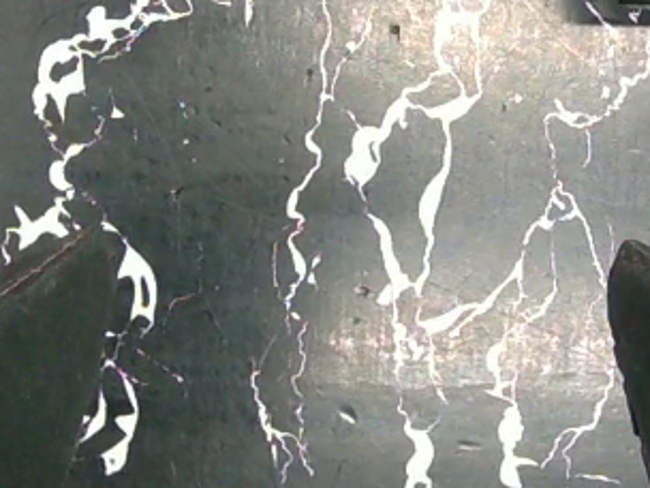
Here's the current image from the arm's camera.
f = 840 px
How far back from the lens is the spot at [37, 377], in millimeters? I'd say 120 mm.
depth from camera for the spot at [56, 172]
Measure in millimeters. Roughly 286 mm.
When you look at this picture and think about how far things are from the camera, which would you say is nearer, the spot at [35, 290] or the spot at [432, 418]? It looks like the spot at [35, 290] is nearer.
